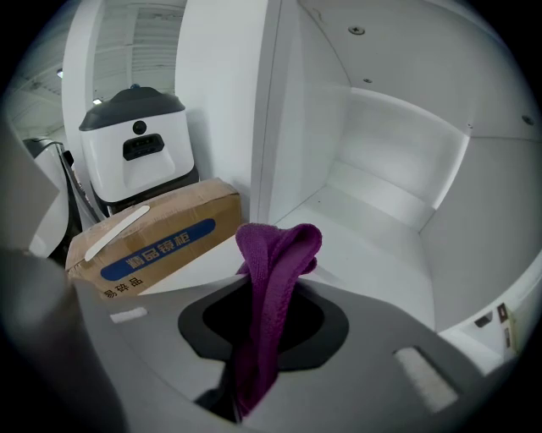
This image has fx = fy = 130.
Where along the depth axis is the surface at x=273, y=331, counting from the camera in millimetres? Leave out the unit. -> 68
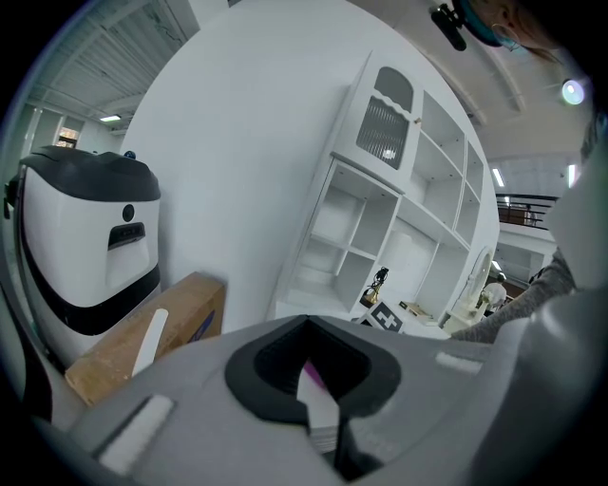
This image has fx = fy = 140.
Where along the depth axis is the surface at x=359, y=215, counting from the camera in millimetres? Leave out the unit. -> 693
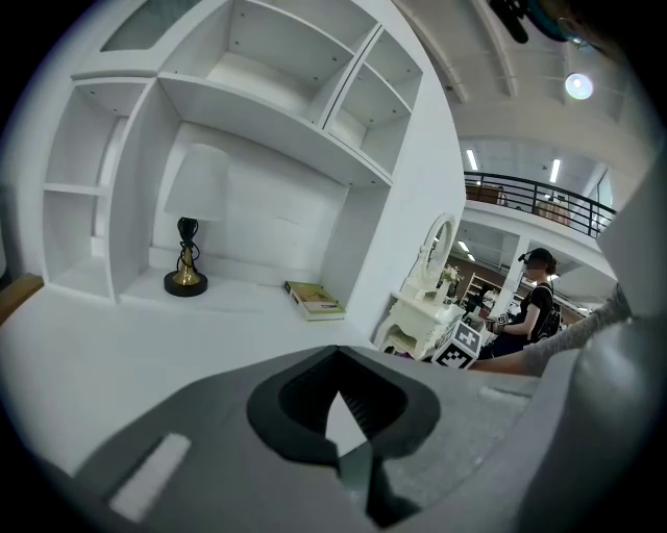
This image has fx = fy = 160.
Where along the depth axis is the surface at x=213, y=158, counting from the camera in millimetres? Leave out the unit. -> 262
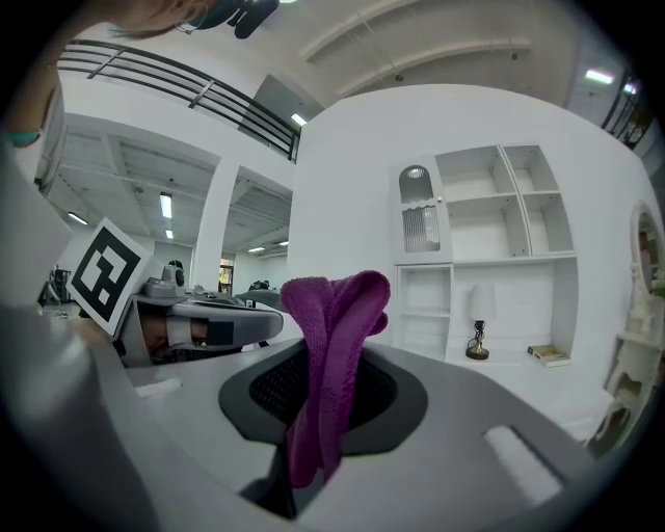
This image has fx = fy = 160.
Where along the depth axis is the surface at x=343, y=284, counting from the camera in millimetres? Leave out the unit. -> 96
